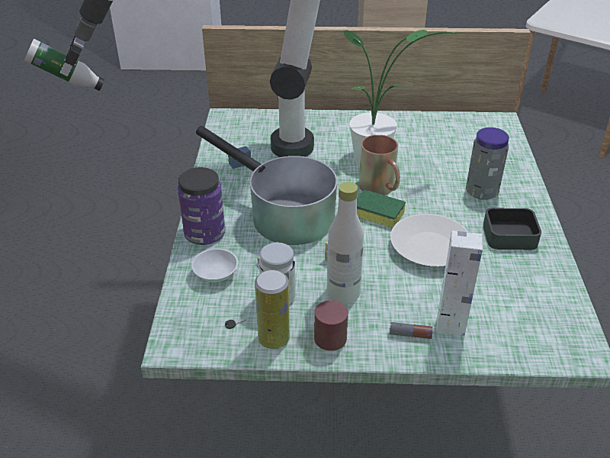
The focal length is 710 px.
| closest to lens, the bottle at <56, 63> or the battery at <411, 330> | The battery. |
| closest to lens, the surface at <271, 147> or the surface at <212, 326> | The surface at <212, 326>. |
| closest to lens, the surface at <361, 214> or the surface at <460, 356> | The surface at <460, 356>. |
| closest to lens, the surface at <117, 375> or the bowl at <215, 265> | The bowl at <215, 265>. |
